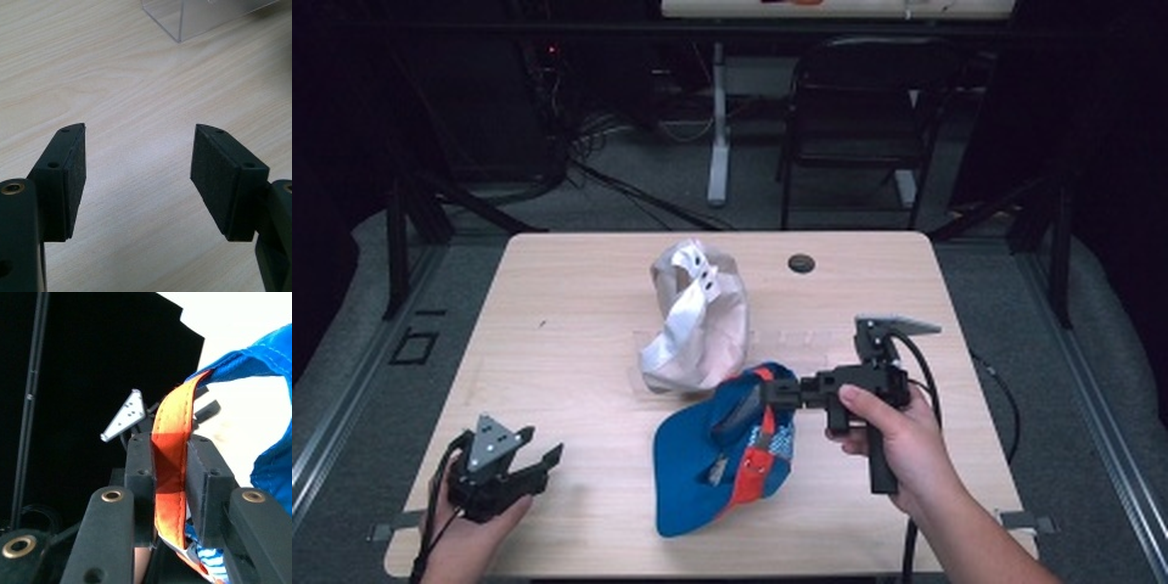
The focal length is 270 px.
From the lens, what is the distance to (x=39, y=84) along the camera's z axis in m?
0.205

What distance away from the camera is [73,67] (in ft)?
0.704

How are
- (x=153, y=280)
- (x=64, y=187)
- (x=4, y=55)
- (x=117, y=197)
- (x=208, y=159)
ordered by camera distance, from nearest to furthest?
(x=64, y=187) → (x=208, y=159) → (x=153, y=280) → (x=117, y=197) → (x=4, y=55)

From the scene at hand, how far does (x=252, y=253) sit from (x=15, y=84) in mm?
203

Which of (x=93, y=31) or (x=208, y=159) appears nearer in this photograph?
(x=208, y=159)

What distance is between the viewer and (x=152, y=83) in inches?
8.02

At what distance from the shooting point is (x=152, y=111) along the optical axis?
0.623 ft

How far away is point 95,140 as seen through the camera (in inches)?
6.99

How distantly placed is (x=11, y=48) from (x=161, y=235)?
0.207m

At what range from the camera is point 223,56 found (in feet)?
0.716

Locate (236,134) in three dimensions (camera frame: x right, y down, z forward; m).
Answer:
(0.059, -0.008, 0.180)

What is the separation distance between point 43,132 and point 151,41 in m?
0.121

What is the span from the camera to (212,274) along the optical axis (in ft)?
0.445

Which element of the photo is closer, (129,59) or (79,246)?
(79,246)

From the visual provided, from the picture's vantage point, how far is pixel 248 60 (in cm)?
21.6

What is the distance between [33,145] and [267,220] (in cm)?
15.0

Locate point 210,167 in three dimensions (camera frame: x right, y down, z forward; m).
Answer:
(0.023, 0.008, 0.097)

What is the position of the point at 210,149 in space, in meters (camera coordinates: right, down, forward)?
(0.023, 0.001, 0.097)

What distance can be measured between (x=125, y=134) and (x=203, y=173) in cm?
8.7

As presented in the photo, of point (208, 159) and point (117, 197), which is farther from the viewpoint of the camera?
point (117, 197)

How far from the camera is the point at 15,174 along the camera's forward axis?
164mm

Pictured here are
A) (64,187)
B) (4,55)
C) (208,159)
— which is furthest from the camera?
(4,55)

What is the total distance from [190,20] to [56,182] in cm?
18.6
